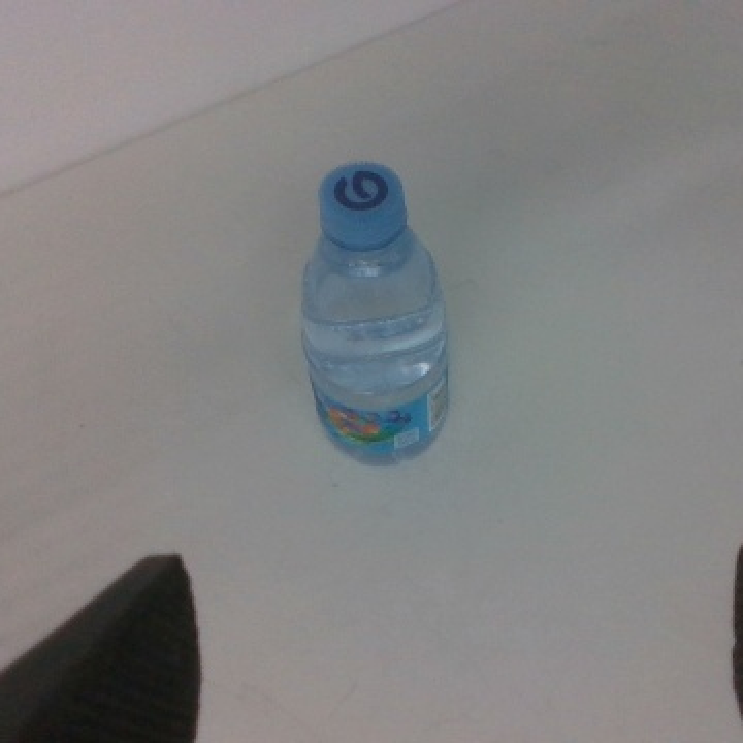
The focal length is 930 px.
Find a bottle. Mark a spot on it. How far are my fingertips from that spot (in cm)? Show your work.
Where the fingertips would meet: at (485, 600), depth ≈ 11.9 cm
Bottle: at (374, 308), depth ≈ 36.7 cm
Forward = object depth - fingertip depth = 36.7 - 11.9 = 24.8 cm
Right of the fingertips ≈ -3.6 cm
Down from the fingertips ≈ -5.5 cm
Total distance = √(forward² + right² + down²) = √(24.8² + (-3.6)² + (-5.5)²) = 25.7 cm
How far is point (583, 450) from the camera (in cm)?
46.6
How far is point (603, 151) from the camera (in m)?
0.591
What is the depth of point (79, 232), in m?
0.558
